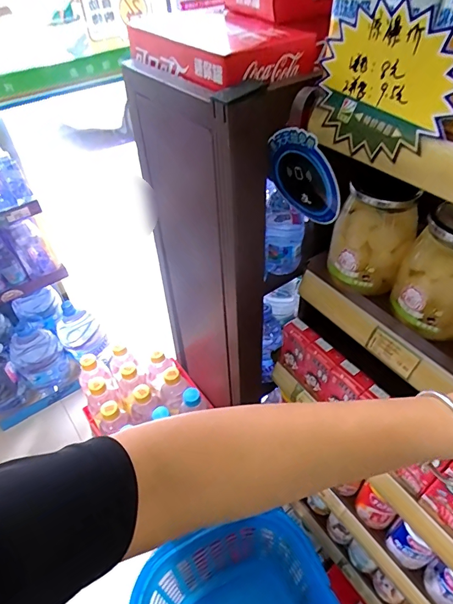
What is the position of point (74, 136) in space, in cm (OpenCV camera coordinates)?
(-78.9, -85.8, 207.2)

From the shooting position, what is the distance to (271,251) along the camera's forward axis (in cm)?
60.4

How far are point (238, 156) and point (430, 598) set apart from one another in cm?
67.9

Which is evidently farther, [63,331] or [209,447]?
[63,331]

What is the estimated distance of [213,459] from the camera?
283 mm

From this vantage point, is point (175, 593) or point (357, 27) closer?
point (357, 27)

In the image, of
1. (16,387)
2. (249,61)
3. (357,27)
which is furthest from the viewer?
(16,387)

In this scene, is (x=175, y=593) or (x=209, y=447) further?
(x=175, y=593)

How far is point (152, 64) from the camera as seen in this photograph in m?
0.489

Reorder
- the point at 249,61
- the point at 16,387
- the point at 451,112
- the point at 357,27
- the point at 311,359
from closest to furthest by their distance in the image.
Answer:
the point at 451,112 < the point at 357,27 < the point at 249,61 < the point at 311,359 < the point at 16,387

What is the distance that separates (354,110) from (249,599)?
923 mm

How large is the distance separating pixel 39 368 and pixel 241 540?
1.024m

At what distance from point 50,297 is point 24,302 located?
0.116 metres

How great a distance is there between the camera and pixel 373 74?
34.9cm

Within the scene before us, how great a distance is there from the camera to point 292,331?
23.47 inches

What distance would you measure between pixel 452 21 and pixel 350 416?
0.965 feet

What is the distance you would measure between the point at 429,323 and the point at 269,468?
267 mm

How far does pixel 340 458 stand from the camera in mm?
285

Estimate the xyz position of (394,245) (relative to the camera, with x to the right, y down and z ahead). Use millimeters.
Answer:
(198, -67, 470)

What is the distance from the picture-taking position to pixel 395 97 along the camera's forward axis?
34.1cm

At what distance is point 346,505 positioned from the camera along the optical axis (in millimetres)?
726

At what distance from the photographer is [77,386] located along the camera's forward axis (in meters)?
1.698

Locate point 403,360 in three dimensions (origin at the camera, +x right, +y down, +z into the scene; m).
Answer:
(0.207, 0.068, 0.466)
